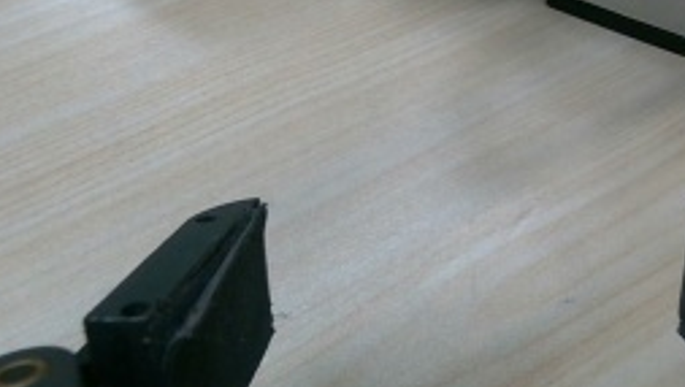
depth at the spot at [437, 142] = 15.5 cm
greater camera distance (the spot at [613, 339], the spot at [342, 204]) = the spot at [342, 204]
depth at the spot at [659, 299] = 13.0 cm
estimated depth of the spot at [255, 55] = 17.3 cm
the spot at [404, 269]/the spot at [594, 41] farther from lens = the spot at [594, 41]
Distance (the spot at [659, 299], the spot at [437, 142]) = 6.8 cm
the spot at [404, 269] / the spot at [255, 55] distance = 7.7 cm
